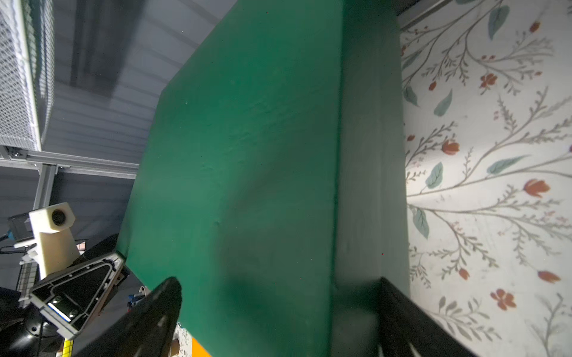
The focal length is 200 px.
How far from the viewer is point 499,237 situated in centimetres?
20.2

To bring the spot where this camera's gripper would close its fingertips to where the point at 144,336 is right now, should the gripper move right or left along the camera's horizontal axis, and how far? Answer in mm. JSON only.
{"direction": "left", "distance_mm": 45}

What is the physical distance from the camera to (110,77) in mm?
361

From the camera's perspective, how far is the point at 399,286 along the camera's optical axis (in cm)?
10.8

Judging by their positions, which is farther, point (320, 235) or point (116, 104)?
point (116, 104)

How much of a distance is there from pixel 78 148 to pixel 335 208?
31.27 inches

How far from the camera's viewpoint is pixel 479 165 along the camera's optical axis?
0.713 feet

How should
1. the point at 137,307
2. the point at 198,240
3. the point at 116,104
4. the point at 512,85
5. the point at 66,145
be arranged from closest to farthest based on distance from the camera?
the point at 137,307, the point at 198,240, the point at 512,85, the point at 116,104, the point at 66,145

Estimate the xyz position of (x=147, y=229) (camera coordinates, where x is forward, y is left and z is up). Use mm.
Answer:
(212, 136, -54)

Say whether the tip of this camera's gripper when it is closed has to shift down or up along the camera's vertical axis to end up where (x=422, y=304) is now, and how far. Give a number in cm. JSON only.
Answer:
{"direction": "down", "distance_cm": 9.3}

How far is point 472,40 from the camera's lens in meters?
0.232

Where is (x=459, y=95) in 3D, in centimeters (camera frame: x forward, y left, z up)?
(23.5, -21.5, 8.8)

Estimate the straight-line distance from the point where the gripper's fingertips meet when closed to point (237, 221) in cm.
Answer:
3.7

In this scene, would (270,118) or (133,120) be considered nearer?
(270,118)

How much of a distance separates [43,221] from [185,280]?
10.19 inches

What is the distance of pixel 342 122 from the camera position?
0.078m

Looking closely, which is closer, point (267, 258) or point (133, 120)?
point (267, 258)

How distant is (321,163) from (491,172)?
0.809ft

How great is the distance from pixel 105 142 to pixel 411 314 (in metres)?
0.742

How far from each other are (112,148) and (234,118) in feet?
2.179

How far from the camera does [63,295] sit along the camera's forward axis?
217mm

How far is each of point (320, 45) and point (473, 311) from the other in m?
0.289

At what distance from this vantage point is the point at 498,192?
20.5cm

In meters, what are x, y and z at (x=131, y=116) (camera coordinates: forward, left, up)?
(0.471, 0.342, 0.129)

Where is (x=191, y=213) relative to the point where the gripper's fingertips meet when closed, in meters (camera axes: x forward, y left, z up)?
(0.052, 0.063, 0.024)

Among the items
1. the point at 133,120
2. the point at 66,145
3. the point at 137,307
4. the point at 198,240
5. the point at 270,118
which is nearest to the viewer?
the point at 137,307

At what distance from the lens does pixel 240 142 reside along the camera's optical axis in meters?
0.121
